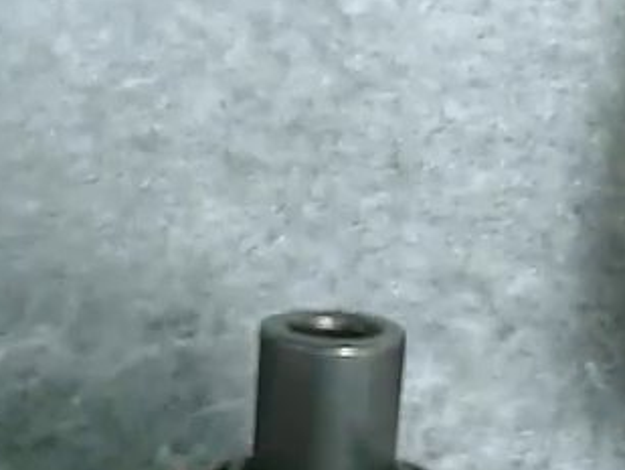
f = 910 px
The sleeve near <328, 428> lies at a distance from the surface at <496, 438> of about 8.8 cm.
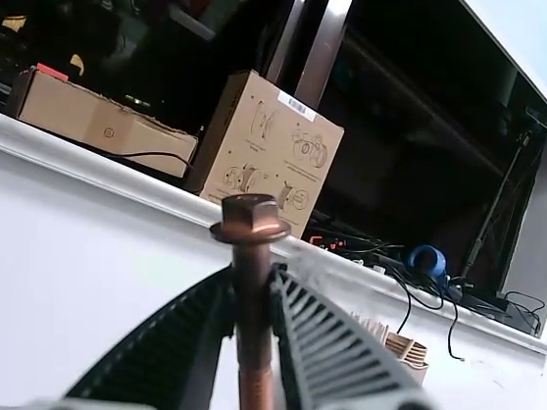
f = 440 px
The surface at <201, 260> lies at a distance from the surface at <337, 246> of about 28.0 cm.
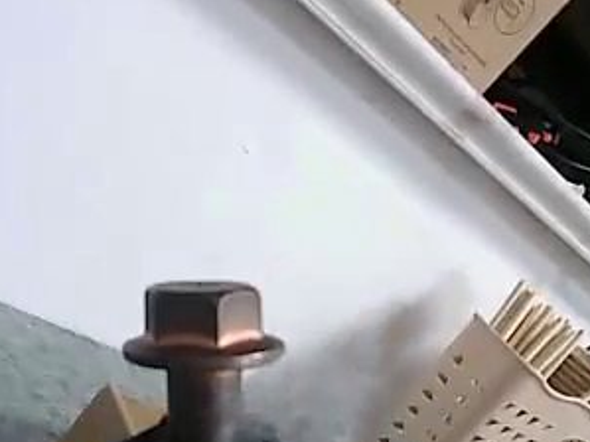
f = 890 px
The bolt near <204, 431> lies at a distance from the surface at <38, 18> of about 36.3 cm.
